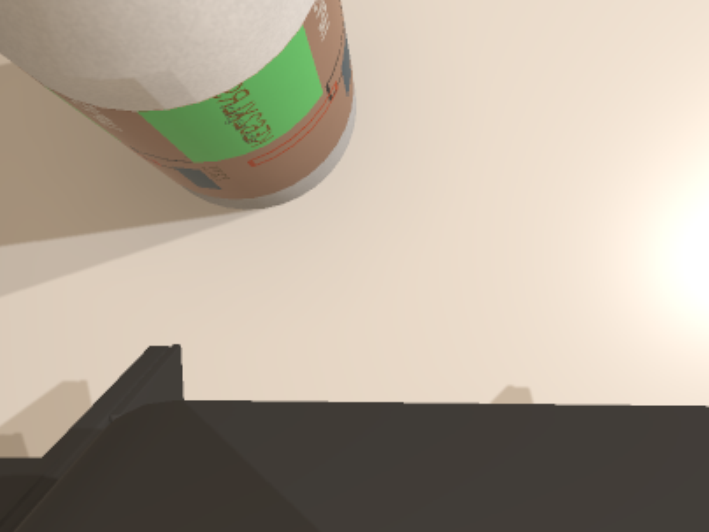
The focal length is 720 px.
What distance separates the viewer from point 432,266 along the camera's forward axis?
196mm

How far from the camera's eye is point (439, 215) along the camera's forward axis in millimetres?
197

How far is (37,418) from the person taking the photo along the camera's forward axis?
19.8 centimetres

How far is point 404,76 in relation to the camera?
0.20 metres

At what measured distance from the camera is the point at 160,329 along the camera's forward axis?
199mm

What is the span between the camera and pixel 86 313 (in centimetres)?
20.0

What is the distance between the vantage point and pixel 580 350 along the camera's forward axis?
0.628 ft

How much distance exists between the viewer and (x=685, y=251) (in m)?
0.19

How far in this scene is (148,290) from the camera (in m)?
0.20
